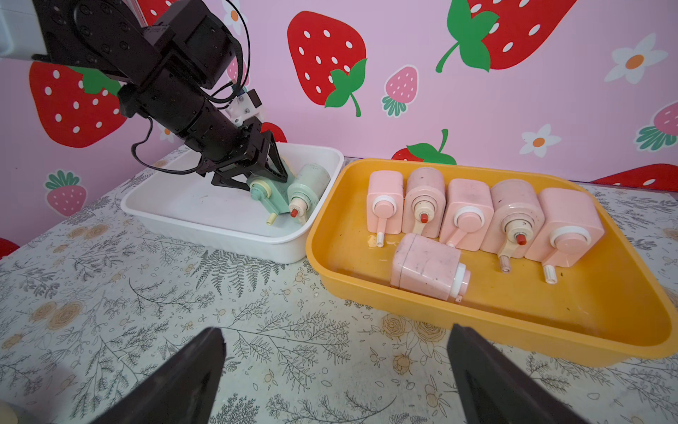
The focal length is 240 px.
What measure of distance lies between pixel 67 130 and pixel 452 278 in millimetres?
784

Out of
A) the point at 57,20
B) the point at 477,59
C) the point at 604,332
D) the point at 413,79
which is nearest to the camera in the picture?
the point at 57,20

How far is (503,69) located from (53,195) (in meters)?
0.933

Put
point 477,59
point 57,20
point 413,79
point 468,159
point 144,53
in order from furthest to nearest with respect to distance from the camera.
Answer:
1. point 468,159
2. point 413,79
3. point 477,59
4. point 144,53
5. point 57,20

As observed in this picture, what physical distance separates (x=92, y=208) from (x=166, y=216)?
0.208 metres

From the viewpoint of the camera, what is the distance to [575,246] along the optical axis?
27.7 cm

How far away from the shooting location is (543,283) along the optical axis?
307 millimetres

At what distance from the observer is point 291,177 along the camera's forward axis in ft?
1.308

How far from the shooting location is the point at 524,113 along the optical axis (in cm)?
45.0

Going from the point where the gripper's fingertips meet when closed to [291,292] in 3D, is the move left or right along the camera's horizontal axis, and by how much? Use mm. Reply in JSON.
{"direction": "left", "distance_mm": 61}

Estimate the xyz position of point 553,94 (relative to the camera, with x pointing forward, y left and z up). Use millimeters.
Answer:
(421, -388, 187)

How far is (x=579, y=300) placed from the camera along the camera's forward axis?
287 millimetres

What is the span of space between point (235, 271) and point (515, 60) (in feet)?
1.885

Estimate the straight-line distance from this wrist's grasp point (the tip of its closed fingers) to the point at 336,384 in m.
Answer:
0.197

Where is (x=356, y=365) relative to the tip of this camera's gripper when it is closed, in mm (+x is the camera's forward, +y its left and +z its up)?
(165, -24, -110)

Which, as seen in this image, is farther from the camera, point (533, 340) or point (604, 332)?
point (604, 332)

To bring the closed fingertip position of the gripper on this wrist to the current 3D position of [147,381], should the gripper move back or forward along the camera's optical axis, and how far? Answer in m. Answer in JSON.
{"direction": "back", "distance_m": 0.027}

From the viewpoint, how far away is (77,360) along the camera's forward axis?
29.0 centimetres

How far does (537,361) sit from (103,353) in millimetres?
500

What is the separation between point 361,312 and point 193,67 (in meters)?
0.340

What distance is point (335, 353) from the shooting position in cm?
27.2

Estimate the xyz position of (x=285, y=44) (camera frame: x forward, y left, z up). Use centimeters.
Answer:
(52.3, 10.9, 33.5)

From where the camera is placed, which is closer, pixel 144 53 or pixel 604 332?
pixel 144 53

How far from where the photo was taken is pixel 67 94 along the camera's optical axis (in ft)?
1.667

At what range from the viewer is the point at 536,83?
0.420m

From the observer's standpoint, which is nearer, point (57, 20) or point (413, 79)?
point (57, 20)

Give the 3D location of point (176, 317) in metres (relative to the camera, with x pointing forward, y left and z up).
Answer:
(0.320, 0.213, -0.138)
